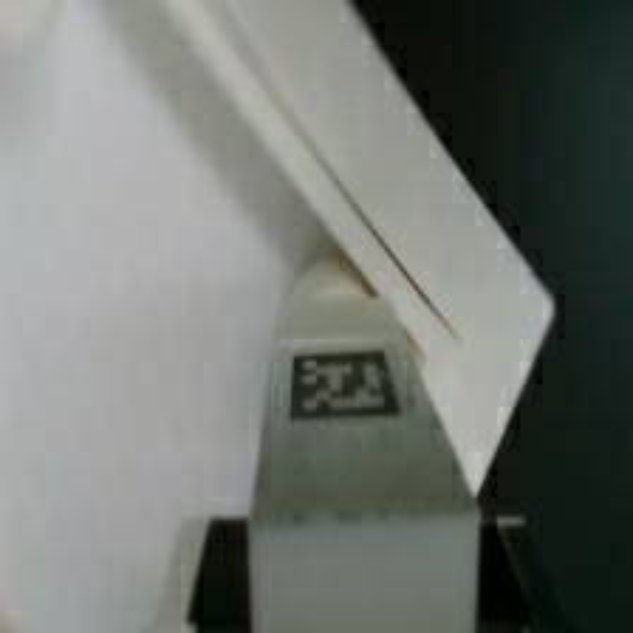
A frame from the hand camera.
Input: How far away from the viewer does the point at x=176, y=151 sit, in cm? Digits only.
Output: 13.6
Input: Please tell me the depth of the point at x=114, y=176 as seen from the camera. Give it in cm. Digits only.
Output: 13.6
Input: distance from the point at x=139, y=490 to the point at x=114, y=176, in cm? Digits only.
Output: 5.8
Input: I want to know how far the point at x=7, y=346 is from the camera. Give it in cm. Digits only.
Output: 13.9
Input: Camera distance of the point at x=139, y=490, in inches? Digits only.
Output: 5.9
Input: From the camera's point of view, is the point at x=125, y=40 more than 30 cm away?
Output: no
